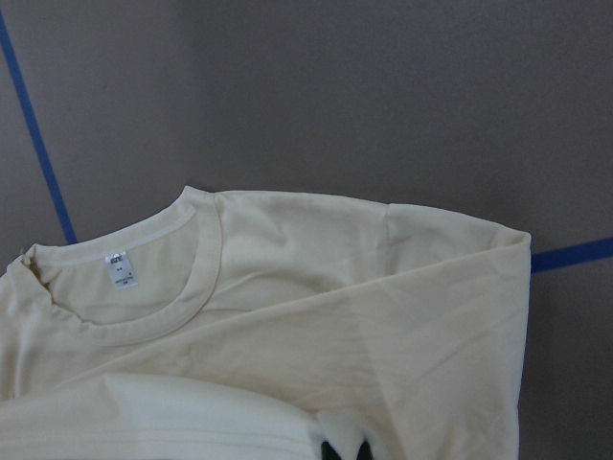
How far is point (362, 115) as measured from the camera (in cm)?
25.3

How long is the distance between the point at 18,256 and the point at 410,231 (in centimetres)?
31.1

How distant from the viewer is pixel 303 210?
26.8 cm

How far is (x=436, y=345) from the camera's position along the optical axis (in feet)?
0.824

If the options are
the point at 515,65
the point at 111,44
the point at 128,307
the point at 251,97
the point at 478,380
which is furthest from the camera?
the point at 128,307

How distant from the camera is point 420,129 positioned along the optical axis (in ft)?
0.801

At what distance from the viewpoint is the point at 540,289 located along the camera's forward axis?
0.240m

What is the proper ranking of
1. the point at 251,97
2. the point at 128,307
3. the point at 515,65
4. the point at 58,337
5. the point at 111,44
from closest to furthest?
the point at 515,65 < the point at 251,97 < the point at 111,44 < the point at 128,307 < the point at 58,337

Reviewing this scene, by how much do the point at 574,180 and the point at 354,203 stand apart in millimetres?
114

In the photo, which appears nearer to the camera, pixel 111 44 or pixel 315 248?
pixel 315 248

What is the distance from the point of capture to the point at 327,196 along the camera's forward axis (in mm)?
262

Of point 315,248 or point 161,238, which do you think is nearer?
point 315,248

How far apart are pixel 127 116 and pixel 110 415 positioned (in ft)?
0.686

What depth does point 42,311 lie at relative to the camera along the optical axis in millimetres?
350

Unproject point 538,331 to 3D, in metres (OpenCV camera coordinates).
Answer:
(0.127, 0.056, 0.243)

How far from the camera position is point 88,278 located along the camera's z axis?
0.333m

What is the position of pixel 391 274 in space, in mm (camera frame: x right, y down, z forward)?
(48, 26, 254)

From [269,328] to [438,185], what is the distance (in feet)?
0.452

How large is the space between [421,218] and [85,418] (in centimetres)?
27.6

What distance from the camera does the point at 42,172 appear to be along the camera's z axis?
1.101ft

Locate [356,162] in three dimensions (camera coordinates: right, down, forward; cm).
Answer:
(2.8, -3.9, 25.8)

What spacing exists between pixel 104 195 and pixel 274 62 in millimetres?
157

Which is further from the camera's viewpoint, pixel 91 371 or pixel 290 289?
pixel 91 371
